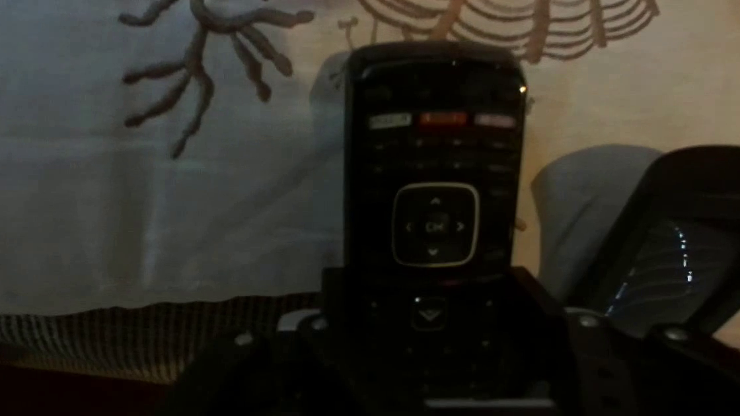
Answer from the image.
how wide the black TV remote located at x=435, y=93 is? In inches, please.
2.0 in
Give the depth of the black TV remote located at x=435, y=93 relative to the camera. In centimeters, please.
13.2 cm
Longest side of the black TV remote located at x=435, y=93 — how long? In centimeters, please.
9.2 cm
